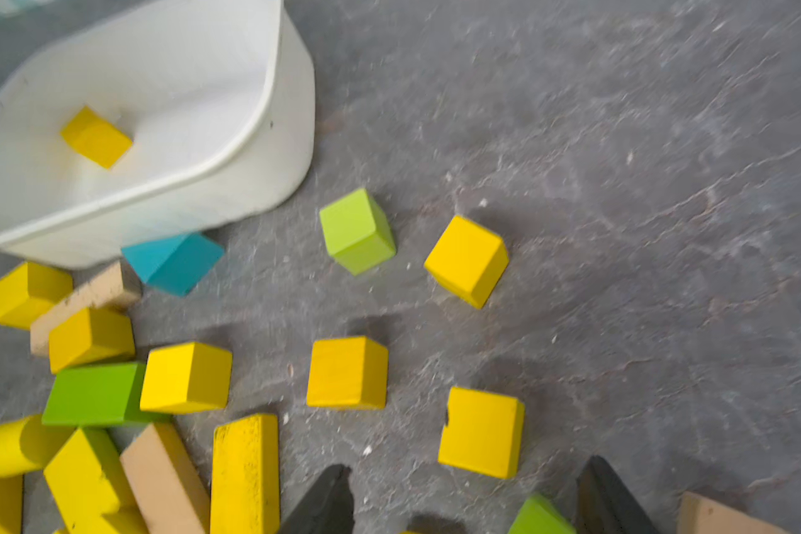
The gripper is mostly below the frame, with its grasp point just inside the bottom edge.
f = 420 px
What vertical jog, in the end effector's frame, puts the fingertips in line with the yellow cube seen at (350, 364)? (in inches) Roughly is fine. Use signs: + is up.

-2

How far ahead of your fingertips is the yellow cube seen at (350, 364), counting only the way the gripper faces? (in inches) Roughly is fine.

4

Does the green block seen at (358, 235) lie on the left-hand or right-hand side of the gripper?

left

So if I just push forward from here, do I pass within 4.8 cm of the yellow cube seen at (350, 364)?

no

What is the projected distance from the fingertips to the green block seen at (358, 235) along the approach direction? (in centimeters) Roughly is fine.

15

